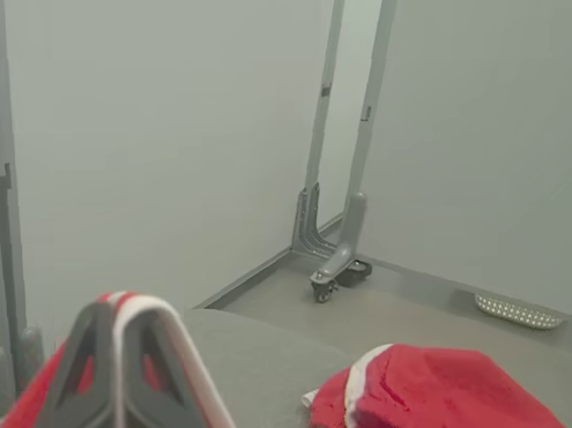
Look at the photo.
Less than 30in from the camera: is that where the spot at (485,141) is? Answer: No.
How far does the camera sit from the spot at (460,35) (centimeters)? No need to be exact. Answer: Roughly 114cm.
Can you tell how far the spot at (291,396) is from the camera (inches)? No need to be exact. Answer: Roughly 21in.
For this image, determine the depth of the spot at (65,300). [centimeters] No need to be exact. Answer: Roughly 87cm.
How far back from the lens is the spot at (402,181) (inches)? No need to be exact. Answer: Roughly 49in.
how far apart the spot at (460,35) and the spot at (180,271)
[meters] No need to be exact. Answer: Roughly 0.67m.
